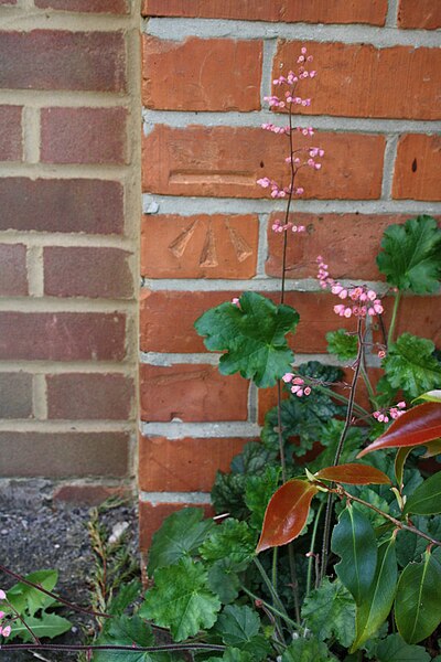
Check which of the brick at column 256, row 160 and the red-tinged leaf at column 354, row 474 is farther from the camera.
The brick

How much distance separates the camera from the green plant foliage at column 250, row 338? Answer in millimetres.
981 millimeters

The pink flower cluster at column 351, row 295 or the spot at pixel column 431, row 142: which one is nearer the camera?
The pink flower cluster at column 351, row 295

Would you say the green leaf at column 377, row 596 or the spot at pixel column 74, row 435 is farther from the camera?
The spot at pixel column 74, row 435

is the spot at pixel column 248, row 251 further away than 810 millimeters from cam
Yes

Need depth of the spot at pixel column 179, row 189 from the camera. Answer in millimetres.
1026 millimeters

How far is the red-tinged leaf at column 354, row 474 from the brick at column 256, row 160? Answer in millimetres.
351 millimeters

